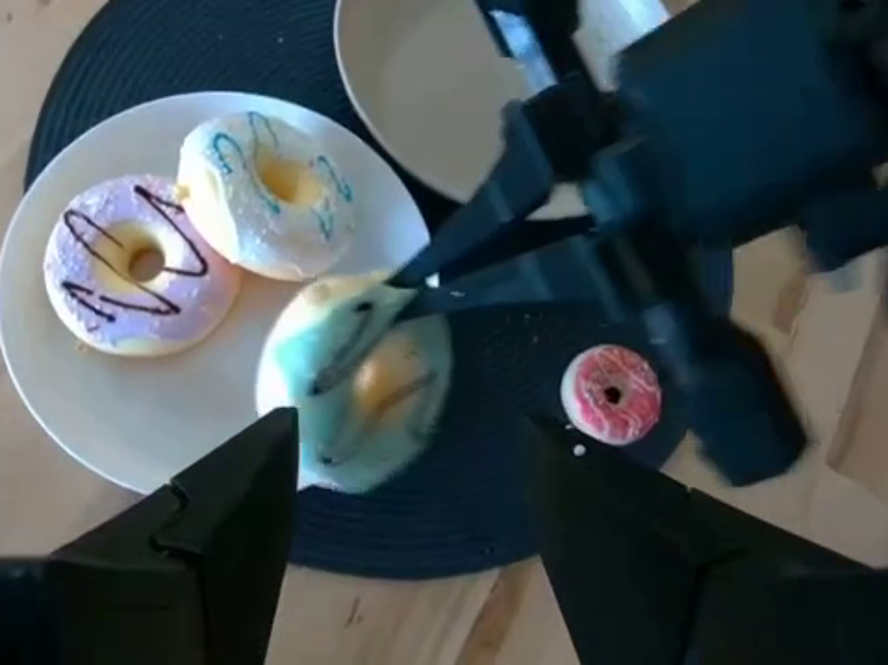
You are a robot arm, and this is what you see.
Robot, how far forward along the tool axis is the round white plate near 104,417 from your fingertips? (Unit: cm)
Roughly 13.7 centimetres.
gripper to the round white plate near 104,417: go left or go right?
Left, I think.
